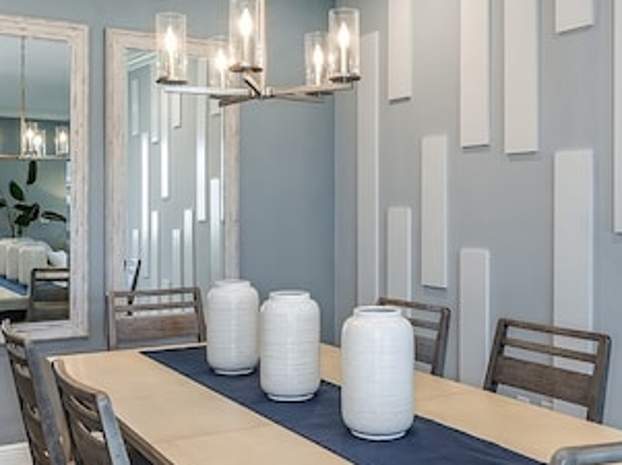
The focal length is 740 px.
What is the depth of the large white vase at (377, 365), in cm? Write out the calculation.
Edges: (377, 305), (377, 441)
True size: about 31.3 cm
Size in the image = 441 - 305 = 136 px
Distance from the camera = focal length * true size / size in the image = 740 * 31.3 / 136 = 170.3 cm
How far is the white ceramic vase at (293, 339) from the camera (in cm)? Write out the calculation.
Edges: (289, 290), (289, 402)
True size: about 31.0 cm
Size in the image = 402 - 290 = 112 px
Distance from the camera = focal length * true size / size in the image = 740 * 31.0 / 112 = 204.8 cm
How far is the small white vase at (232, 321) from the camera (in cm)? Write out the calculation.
Edges: (232, 279), (232, 375)
True size: about 31.1 cm
Size in the image = 375 - 279 = 96 px
Distance from the camera = focal length * true size / size in the image = 740 * 31.1 / 96 = 239.7 cm
